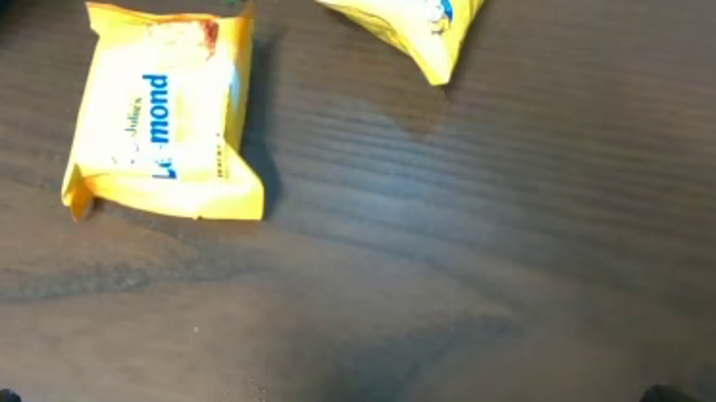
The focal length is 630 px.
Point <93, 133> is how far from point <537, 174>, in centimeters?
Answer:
14.5 cm
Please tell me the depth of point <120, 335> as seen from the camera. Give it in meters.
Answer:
0.180 m
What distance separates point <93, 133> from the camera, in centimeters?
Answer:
18.7 cm
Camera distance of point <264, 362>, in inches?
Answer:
7.1 in
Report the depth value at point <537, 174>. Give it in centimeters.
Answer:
21.5 cm
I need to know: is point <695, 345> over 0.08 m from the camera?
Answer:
Yes
